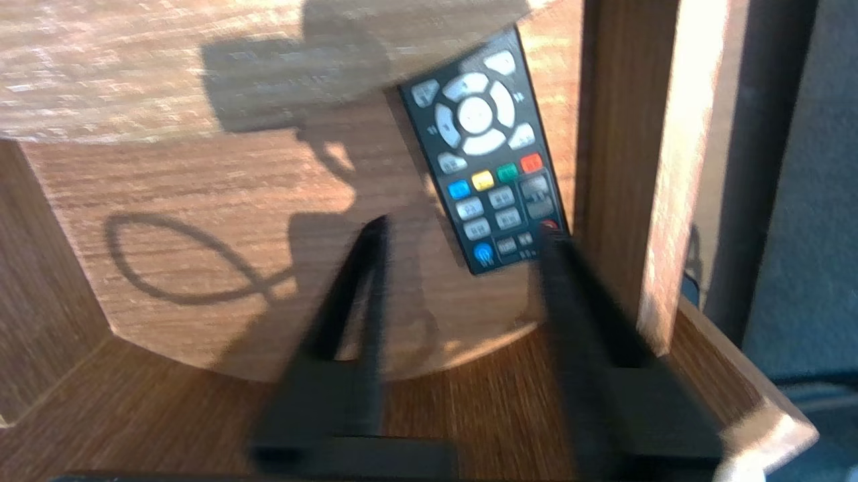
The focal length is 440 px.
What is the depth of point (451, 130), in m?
0.176
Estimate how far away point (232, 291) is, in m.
0.225
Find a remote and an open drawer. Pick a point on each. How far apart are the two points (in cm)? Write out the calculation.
Remote: at (485, 154), depth ≈ 17.9 cm
Open drawer: at (167, 201), depth ≈ 20.4 cm
Offset in the image plane ≈ 14.8 cm
Depth offset = 20.4 − 17.9 = 2.5 cm
Straight-line distance = √(offset in the image plane² + depth offset²) = √(14.8² + 2.5²) = 15.0 cm
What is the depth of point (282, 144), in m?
0.192
